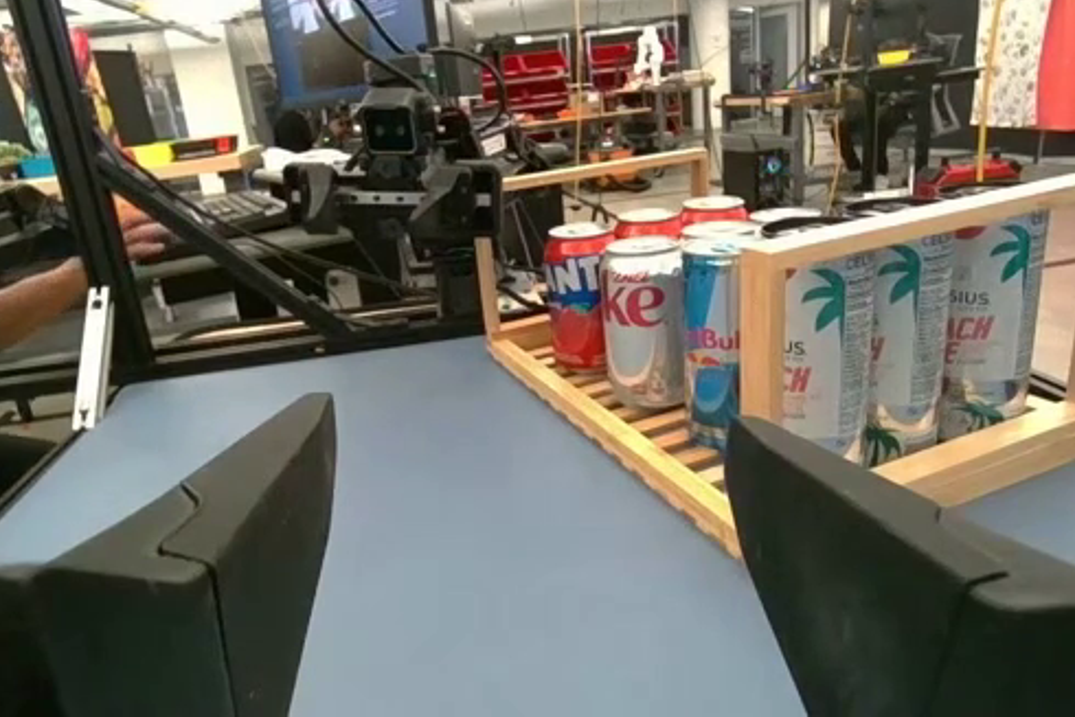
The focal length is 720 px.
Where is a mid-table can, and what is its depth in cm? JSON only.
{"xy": [997, 275], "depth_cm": 39.1}
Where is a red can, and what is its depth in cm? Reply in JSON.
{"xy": [646, 222], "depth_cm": 55.8}
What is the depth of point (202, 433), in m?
0.601
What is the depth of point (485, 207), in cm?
60.2
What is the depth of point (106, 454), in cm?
57.9
